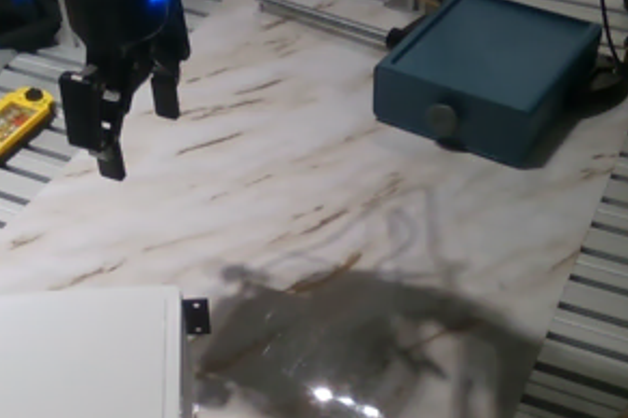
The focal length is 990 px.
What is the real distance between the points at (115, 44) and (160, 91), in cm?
12.2
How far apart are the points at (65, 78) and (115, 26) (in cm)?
5.2
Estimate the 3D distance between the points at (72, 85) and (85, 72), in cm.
1.5
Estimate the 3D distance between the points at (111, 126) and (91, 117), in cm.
3.1
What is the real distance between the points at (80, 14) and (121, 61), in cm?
4.9
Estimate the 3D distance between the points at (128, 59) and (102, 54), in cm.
2.7
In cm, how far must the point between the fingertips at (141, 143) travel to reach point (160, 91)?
4.9
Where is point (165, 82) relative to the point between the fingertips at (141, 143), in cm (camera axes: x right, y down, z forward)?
2.0, -5.0, -0.1
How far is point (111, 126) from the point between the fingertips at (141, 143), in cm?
7.3
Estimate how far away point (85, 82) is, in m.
0.715
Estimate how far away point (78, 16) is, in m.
0.712
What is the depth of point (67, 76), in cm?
72.0
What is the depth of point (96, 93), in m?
0.724
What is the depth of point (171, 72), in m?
0.814
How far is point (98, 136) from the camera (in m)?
0.744
